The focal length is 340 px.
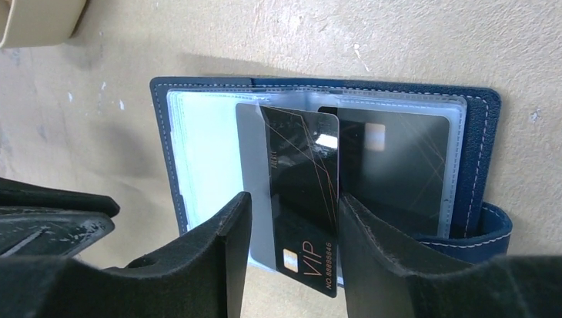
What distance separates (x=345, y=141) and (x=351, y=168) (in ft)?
0.038

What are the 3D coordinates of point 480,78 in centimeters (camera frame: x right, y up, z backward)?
(6.8, 2.8, -11.1)

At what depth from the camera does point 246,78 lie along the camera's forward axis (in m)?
0.157

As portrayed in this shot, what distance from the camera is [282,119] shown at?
0.138 m

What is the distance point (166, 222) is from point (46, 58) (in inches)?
6.66

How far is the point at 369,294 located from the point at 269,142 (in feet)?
0.262

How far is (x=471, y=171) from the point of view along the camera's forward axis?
0.378 feet

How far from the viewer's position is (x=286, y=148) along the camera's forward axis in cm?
14.2

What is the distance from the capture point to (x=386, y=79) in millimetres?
130

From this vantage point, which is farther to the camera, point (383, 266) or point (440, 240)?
point (440, 240)

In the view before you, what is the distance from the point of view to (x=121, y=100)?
238mm

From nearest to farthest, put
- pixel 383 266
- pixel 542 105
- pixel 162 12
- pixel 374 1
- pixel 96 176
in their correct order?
pixel 383 266 < pixel 542 105 < pixel 374 1 < pixel 162 12 < pixel 96 176

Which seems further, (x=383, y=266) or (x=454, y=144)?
(x=454, y=144)

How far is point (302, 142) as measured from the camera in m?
0.136

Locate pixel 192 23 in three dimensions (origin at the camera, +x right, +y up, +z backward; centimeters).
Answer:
(-4.7, 7.1, -17.8)

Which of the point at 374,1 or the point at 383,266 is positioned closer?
the point at 383,266

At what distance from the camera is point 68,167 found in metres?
0.324

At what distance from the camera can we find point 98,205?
219 millimetres

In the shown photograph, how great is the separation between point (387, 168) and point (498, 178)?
0.039 metres

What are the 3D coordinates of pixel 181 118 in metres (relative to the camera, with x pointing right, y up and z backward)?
(-0.054, 0.022, -0.184)

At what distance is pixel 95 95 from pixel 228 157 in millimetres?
145

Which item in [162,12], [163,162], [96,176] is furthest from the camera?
[96,176]

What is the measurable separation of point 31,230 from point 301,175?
6.22 inches
